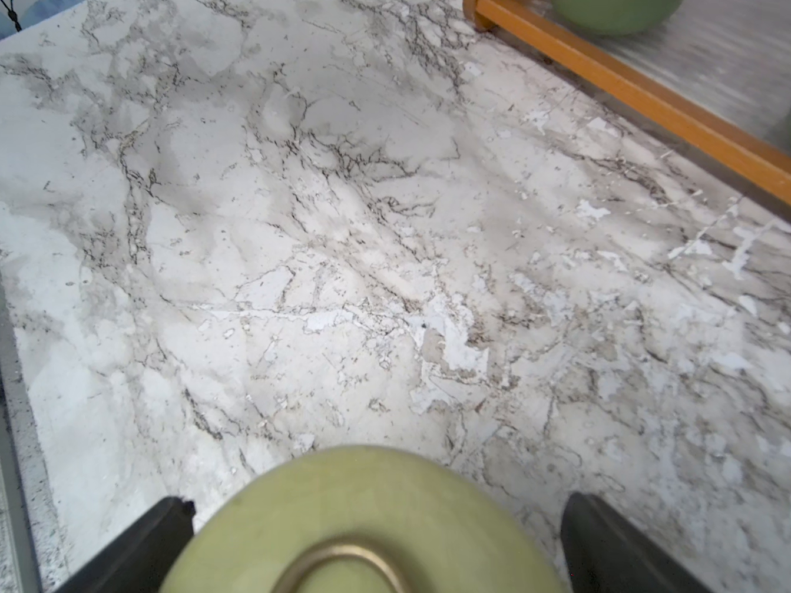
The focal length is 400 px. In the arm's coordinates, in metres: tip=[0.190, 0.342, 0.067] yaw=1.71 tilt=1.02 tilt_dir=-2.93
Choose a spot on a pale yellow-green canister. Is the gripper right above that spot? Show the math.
Pale yellow-green canister: at (368, 551)
Going straight down, the gripper lands at: (370, 522)
Error right in the picture: about 0.004 m
Error up in the picture: about -0.006 m
Picture right, in the arm's axes = (cos(yaw), sin(yaw)) = (cos(1.71), sin(1.71)) = (-0.139, 0.990)
Picture up, in the arm's axes = (-sin(yaw), cos(yaw)) = (-0.990, -0.139)
Move = error right * picture right + error up * picture up = 0.004 * (-0.139, 0.990) + (-0.006) * (-0.990, -0.139) = (0.005, 0.005) m
New position = tip + move = (0.190, 0.342) + (0.005, 0.005) = (0.195, 0.347) m
Distance to move = sqrt(0.005^2 + 0.005^2) = 0.007 m
Lined up (within 0.02 m)? 0.007 < 0.02, so yes
